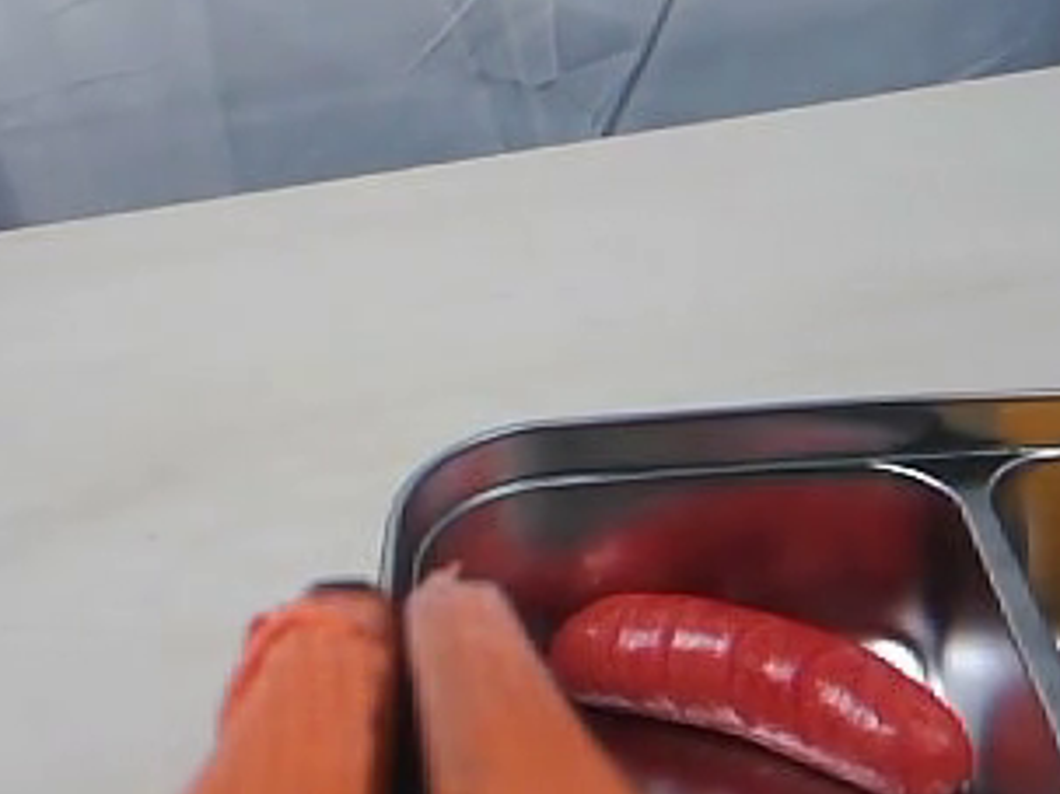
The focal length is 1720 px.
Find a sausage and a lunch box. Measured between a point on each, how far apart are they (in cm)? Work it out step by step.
Sausage: at (785, 683), depth ≈ 38.2 cm
Lunch box: at (963, 522), depth ≈ 38.7 cm
Offset across the image ≈ 5.4 cm
Depth offset = 38.7 - 38.2 = 0.5 cm
Straight-line distance = √(offset across the image² + depth offset²) = √(5.4² + 0.5²) = 5.4 cm
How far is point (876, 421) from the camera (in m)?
0.402
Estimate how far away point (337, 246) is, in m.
0.656
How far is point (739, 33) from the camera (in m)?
0.804
